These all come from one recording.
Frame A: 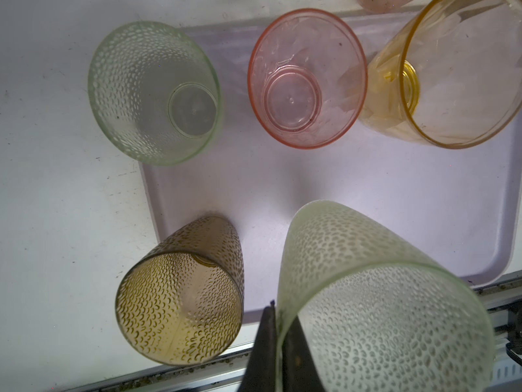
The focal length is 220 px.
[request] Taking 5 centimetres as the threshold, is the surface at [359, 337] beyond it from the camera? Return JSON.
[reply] {"value": true}
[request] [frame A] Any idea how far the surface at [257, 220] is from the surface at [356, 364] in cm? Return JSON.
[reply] {"value_cm": 14.3}
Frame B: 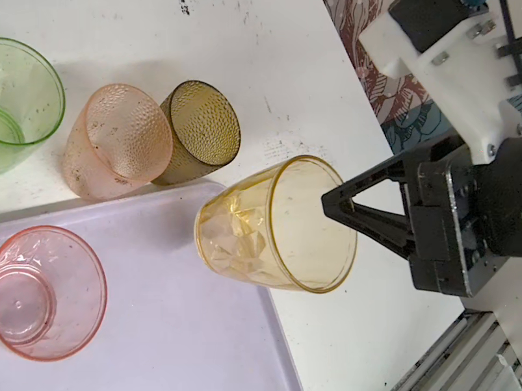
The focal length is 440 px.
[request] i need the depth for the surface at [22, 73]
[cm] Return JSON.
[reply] {"value_cm": 28.4}
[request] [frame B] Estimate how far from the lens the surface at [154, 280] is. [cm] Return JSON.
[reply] {"value_cm": 37.2}
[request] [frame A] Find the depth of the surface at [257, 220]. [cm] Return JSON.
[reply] {"value_cm": 23.0}
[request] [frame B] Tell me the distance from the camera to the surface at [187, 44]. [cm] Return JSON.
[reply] {"value_cm": 49.3}
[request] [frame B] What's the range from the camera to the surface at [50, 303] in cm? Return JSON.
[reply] {"value_cm": 29.7}
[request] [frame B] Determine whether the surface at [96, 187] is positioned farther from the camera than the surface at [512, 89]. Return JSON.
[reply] {"value": true}
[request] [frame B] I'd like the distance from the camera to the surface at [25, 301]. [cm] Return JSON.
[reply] {"value_cm": 28.6}
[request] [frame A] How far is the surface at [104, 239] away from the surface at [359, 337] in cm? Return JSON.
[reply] {"value_cm": 24.6}
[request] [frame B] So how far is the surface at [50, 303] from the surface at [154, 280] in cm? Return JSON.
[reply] {"value_cm": 9.7}
